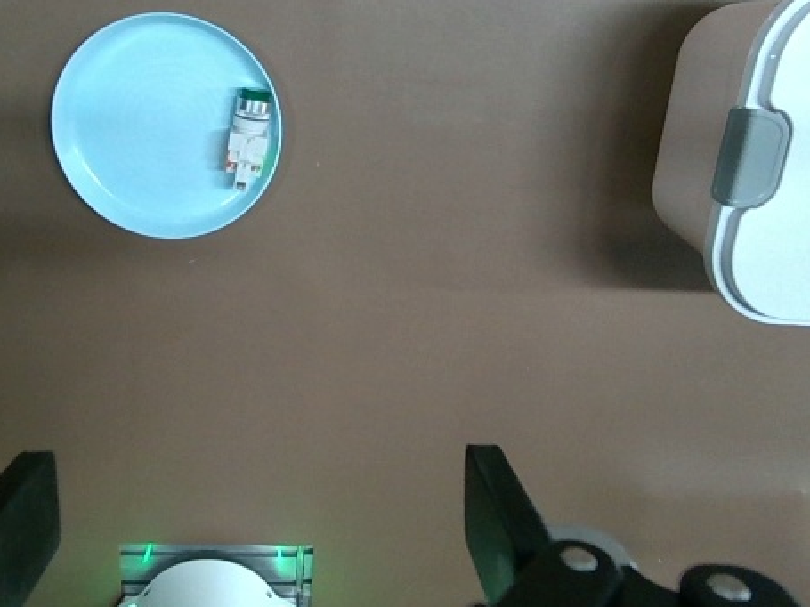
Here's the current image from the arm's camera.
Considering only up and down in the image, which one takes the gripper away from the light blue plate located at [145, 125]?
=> Down
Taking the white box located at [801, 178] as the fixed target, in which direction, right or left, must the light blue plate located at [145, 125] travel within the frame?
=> Right
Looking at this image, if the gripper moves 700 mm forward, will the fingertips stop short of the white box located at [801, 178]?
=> No
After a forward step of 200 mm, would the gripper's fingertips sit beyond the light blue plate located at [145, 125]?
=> No
